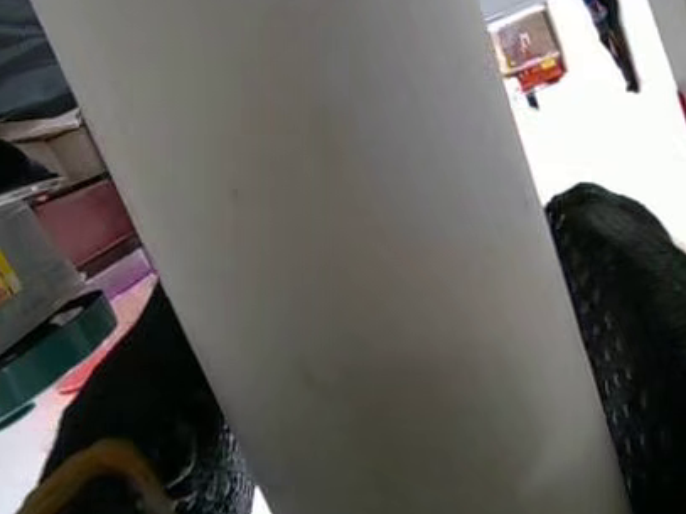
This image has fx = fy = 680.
The distance from the camera to point (348, 509) comes out to 6.3 cm.
The distance from the camera to point (105, 118) comes out to 5.8 cm.
The distance from the camera to point (289, 494) comes out to 6.5 cm.
The distance from the camera to point (277, 428) comes out to 6.3 cm.
The distance from the camera to point (117, 167) comes out to 6.0 cm.
The distance from the camera to point (462, 54) comes out to 5.8 cm.
